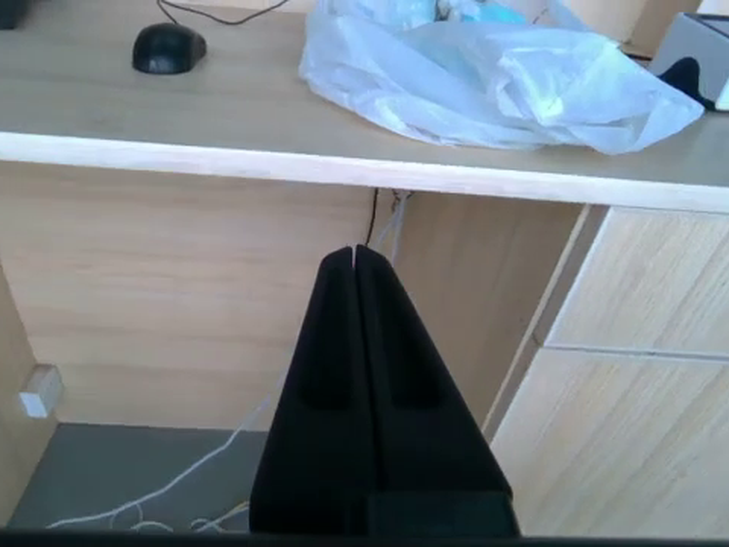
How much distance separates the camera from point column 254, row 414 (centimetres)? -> It's roughly 115 centimetres from the lens.
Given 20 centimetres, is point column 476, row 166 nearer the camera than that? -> no
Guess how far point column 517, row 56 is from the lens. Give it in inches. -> Around 11 inches.
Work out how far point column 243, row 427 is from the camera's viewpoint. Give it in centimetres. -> Looks like 117 centimetres.
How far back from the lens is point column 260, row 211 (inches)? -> It's 33 inches away.
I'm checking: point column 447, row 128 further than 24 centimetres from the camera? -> yes
